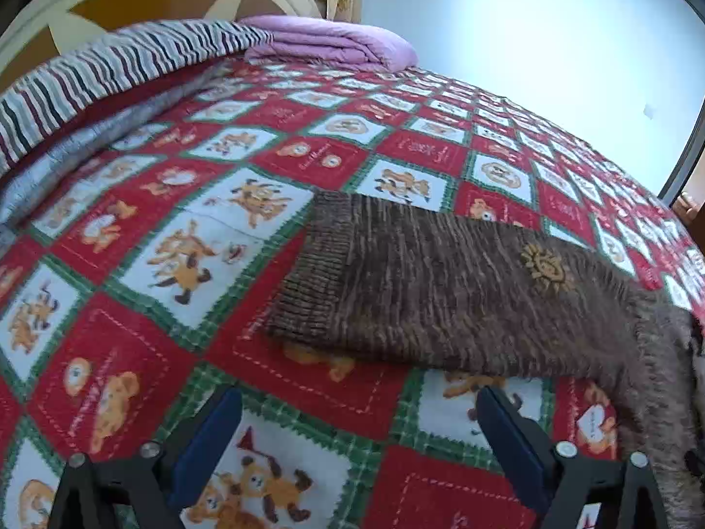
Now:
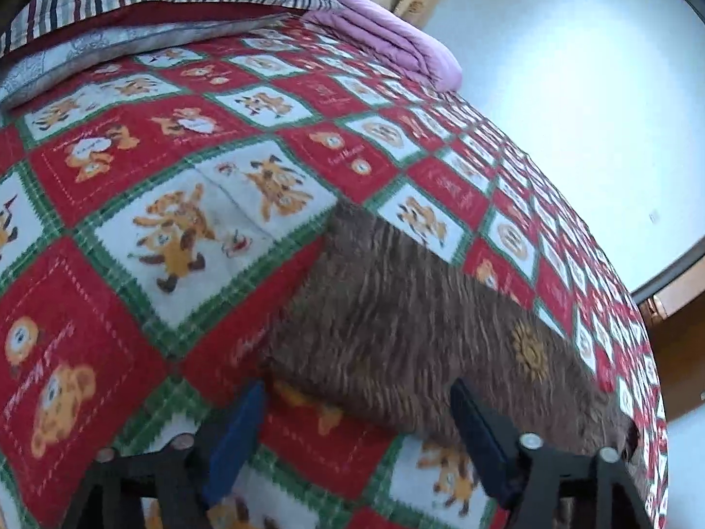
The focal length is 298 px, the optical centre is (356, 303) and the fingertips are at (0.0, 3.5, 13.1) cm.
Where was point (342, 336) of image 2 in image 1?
[337, 295]
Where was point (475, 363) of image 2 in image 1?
[484, 288]
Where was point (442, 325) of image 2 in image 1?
[440, 264]
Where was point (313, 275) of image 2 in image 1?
[302, 256]
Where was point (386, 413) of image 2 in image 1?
[390, 348]
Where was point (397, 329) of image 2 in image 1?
[392, 278]
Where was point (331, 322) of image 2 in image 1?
[324, 286]
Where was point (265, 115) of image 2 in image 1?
[235, 151]
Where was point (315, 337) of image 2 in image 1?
[311, 301]
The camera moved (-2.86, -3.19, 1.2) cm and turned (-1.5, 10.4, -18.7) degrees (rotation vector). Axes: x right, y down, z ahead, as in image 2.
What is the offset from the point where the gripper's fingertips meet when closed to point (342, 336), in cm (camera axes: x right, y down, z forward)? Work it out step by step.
Match in image 1: (337, 295)
Lens distortion: small
With the camera's turn undone = (337, 295) rotated by (1.5, -10.4, 18.7) degrees = (287, 272)
Shift in y = 272 - 336 = -64 px
Pixels from centre = 272 - 303 = -31 px
Depth = (focal length × move down - pixels from centre × move ahead) / shift = (298 × (-3.19) - (-31) × 1.2) / (-64) = (-950.62 - (-37.2)) / (-64) = -913.42 / (-64) = 14.3 cm
Right of the camera = (x - centre x) × depth / focal length = (342 - 356) × 14.3 / 298 = -0.7 cm
Down from the camera = (y - centre y) × depth / focal length = (336 - 303) × 14.3 / 298 = 1.6 cm
From the fingertips = (right, down, depth) - fingertips = (-0.7, 1.6, 14.3) - (0.0, 3.5, 13.1) = (-0.7, -1.9, 1.2) cm
Would closing now pinch that exact spot? no
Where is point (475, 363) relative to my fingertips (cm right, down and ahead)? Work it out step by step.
Match in image 1: (484, 288)
Lens distortion: small
With the camera's turn undone = (484, 288) rotated by (1.5, -10.4, 18.7) degrees = (424, 312)
Shift in x = 424 - 475 = -51 px
Pixels from centre = 424 - 356 = 68 px
Depth = (focal length × move right - pixels from centre × move ahead) / shift = (298 × (-2.86) - 68 × 1.2) / (-51) = (-852.28 - 81.6) / (-51) = -933.88 / (-51) = 18.3 cm
Right of the camera ≈ 7.9 cm
Down from the camera ≈ 4.0 cm
From the fingertips = (right, down, depth) - fingertips = (7.9, 4.0, 18.3) - (0.0, 3.5, 13.1) = (7.9, 0.5, 5.2) cm
Would closing now pinch that exact spot? no
